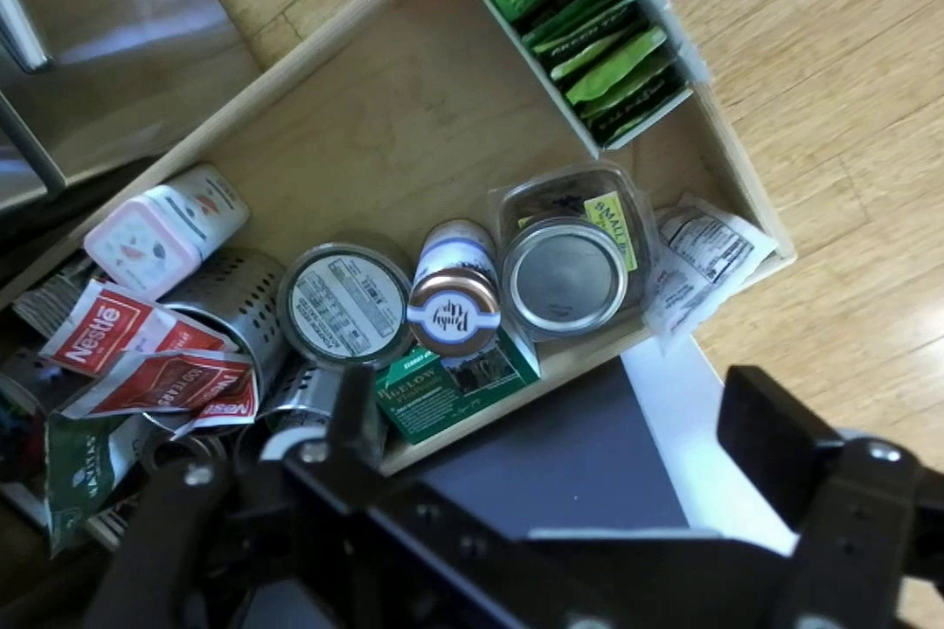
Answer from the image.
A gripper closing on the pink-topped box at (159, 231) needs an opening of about 6 centimeters.
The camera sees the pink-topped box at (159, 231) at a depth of 45 centimeters.
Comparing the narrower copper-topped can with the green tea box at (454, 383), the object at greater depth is the green tea box.
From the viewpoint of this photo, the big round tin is 53 centimeters away.
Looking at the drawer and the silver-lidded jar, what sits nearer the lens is the silver-lidded jar.
